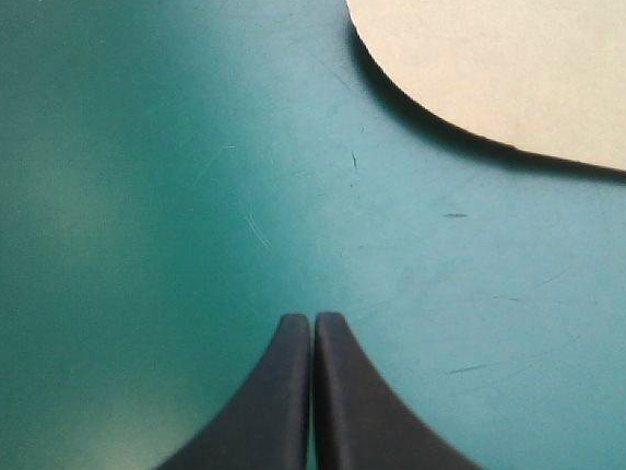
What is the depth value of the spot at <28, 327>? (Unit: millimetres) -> Its depth is about 240 mm.
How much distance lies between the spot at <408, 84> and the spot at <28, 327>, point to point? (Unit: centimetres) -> 20.4 cm or so.
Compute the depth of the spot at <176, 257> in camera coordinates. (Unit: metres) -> Looks like 0.243 m.
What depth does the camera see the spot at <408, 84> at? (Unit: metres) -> 0.256 m from the camera.
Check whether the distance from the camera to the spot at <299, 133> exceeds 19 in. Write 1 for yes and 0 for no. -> 0
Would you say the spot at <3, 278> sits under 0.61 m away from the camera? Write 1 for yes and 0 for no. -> 1
